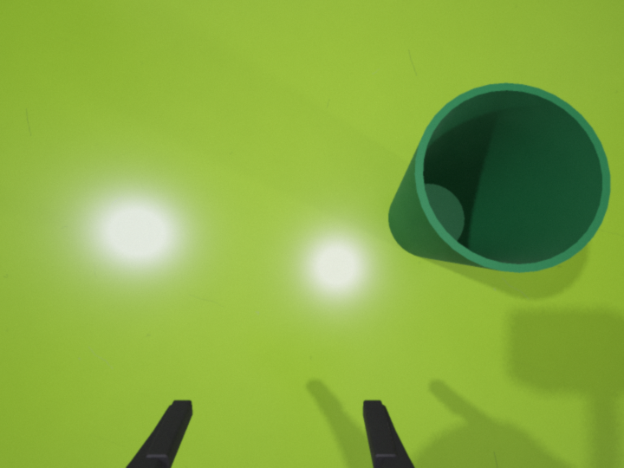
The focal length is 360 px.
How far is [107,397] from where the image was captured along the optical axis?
21.7cm

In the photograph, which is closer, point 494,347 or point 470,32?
point 494,347

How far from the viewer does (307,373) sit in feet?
0.718

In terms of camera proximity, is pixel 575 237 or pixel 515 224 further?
pixel 515 224

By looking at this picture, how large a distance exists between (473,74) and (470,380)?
7.81 inches

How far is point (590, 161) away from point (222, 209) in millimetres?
189

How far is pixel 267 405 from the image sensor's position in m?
0.217

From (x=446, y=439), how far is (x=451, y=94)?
21.8 centimetres

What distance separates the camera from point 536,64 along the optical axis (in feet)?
0.798

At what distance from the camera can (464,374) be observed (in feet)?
0.717

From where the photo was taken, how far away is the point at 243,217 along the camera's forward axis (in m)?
0.231

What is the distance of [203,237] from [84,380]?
0.112 meters

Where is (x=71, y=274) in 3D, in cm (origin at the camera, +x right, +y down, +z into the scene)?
(-15.2, 2.5, 22.7)

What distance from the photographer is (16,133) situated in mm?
238

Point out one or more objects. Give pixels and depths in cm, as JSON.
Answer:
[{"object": "cup", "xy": [503, 182], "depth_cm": 18.5}]

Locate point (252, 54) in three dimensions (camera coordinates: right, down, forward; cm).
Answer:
(-4.0, -12.2, 24.5)

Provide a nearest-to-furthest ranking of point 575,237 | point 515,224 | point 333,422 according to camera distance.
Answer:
point 575,237, point 515,224, point 333,422

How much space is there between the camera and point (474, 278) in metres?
0.226
